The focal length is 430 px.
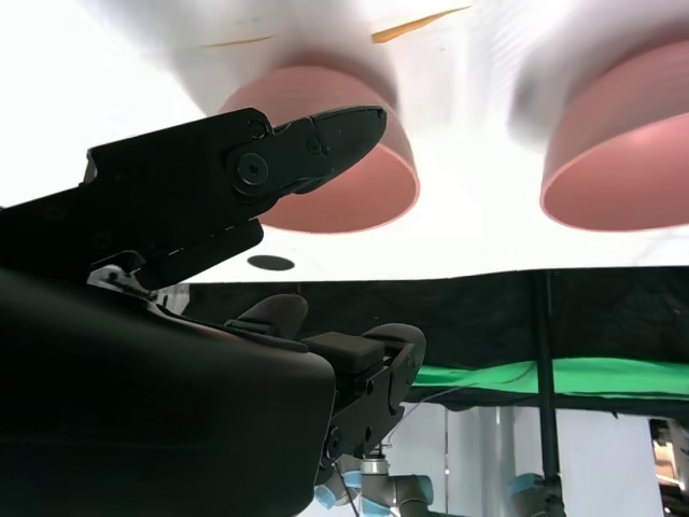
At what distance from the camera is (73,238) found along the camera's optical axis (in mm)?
71

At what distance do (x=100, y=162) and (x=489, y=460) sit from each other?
7.462 ft

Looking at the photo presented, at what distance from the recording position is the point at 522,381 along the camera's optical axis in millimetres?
833

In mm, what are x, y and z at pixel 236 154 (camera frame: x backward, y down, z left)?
(-90, -23, 23)

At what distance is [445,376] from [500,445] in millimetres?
1439

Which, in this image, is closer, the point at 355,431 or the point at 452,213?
the point at 355,431

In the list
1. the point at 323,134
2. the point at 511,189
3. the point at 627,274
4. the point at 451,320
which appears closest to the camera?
the point at 323,134

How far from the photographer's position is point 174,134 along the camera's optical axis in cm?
8.1

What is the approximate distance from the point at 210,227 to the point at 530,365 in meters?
0.843

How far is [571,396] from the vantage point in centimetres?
89.0

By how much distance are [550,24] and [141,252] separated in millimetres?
206

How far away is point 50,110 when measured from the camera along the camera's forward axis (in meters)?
0.270

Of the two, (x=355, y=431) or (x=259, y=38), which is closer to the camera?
(x=355, y=431)

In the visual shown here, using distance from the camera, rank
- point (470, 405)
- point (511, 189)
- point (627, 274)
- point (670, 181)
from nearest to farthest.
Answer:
point (670, 181), point (511, 189), point (627, 274), point (470, 405)

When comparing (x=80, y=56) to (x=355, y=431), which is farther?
(x=80, y=56)

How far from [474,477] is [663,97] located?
7.118 ft

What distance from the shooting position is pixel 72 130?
0.954 feet

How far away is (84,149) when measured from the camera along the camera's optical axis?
312 millimetres

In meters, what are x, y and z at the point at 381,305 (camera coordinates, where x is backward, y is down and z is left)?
(-0.926, 0.095, -0.074)

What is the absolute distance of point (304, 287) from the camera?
95.0 cm

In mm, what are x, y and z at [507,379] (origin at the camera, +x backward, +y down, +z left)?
(-838, 234, -317)

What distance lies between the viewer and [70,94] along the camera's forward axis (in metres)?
0.255

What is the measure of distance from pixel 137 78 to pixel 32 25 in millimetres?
50
